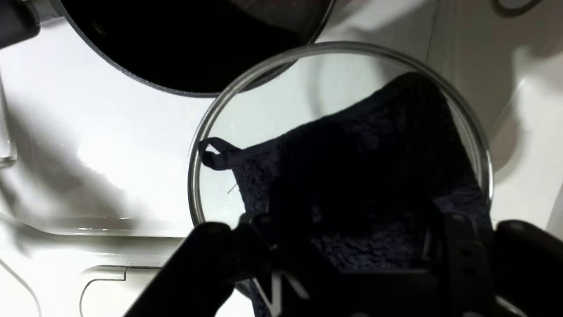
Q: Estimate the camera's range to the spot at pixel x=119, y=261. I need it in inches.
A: That's 15.2 inches.
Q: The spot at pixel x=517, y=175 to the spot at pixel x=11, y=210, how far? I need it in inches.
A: Around 23.1 inches, point to point.
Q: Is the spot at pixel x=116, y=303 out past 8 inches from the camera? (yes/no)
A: yes
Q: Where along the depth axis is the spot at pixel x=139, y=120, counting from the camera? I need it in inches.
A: Approximately 13.3 inches.
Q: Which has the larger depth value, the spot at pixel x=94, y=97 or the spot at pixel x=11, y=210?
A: Farther: the spot at pixel x=11, y=210
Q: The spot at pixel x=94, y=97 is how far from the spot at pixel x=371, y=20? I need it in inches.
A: Approximately 11.4 inches.
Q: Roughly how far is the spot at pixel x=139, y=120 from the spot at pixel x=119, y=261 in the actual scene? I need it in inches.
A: 6.9 inches
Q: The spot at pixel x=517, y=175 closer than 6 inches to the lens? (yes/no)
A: no
